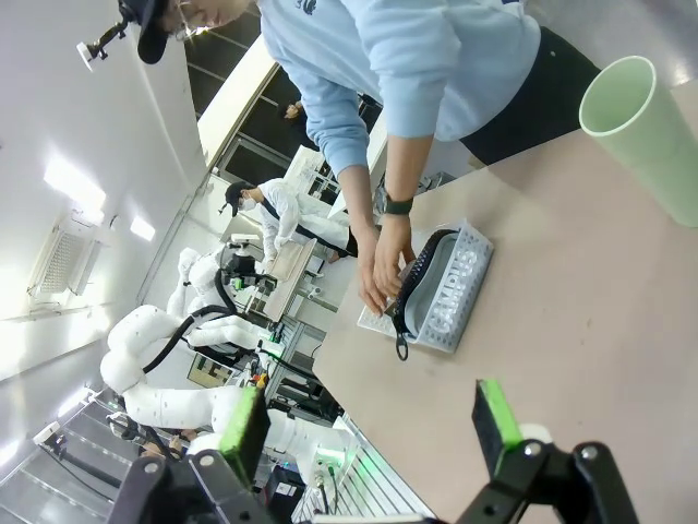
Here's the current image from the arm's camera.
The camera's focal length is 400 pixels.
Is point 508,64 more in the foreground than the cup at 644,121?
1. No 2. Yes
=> 1
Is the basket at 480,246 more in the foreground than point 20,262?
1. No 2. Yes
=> 2
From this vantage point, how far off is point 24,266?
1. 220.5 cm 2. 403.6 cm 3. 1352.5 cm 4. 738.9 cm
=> 1
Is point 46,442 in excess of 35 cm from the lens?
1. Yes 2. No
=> 1
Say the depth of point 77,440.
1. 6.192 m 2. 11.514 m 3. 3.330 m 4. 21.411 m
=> 3
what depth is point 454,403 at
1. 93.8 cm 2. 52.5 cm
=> 2
